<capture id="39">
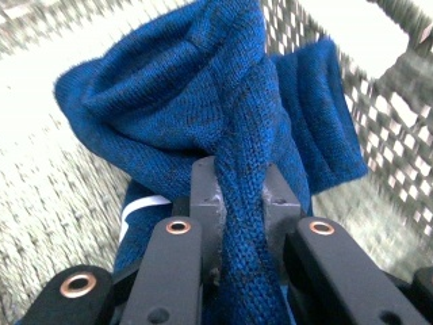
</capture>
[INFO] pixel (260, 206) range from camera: 3 inches
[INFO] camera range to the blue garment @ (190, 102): 4 inches
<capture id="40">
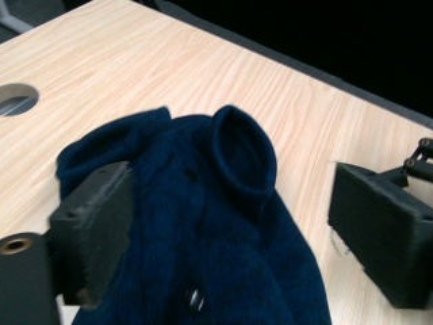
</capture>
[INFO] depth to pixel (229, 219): 8 inches
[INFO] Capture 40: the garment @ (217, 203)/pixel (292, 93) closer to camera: the garment @ (217, 203)
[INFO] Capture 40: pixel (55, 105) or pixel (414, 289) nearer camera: pixel (414, 289)
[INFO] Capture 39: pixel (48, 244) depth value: 8 inches
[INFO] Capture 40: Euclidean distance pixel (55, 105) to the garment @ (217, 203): 8 inches
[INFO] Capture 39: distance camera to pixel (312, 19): 7 inches
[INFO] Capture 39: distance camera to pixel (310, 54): 6 inches
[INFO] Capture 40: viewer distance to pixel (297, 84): 15 inches
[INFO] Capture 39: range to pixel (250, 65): 4 inches
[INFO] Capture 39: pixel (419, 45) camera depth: 5 inches
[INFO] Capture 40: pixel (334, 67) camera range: 48 inches
